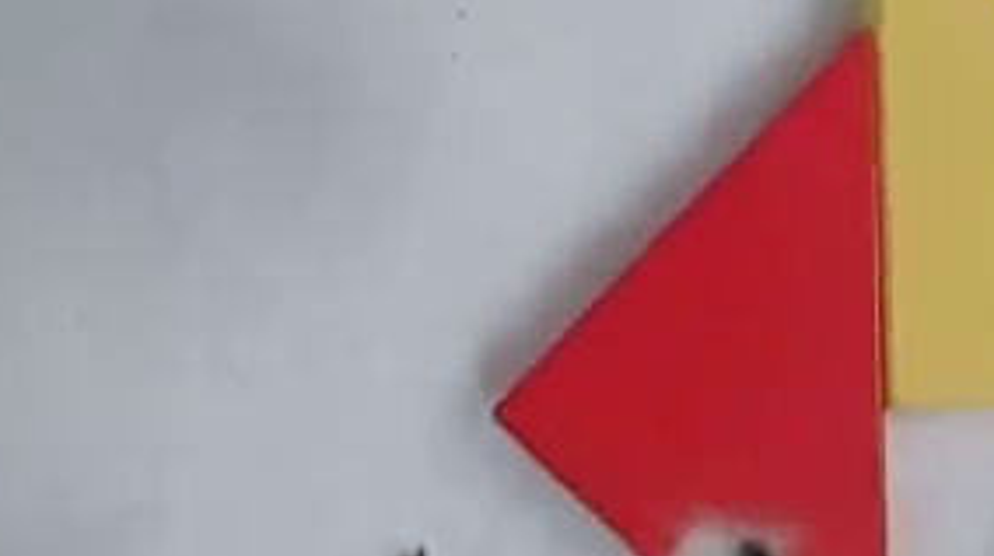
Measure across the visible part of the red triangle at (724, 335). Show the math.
Actual span ≈ 3.7 cm
Opposite edges: (560, 339), (875, 333)
Span in pixels = √((875 - 560)² + (339 - 333)²) = 315 px
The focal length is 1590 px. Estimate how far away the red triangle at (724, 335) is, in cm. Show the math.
Depth = focal length × actual span / span in pixels = 1590 × 3.7 / 315 = 18.7 cm
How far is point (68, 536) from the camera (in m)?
0.196
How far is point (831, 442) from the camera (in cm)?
18.9
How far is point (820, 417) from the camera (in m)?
0.189
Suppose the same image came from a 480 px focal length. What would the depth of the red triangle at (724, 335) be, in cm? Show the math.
Depth = focal length × actual span / span in pixels = 480 × 3.7 / 315 = 5.6 cm
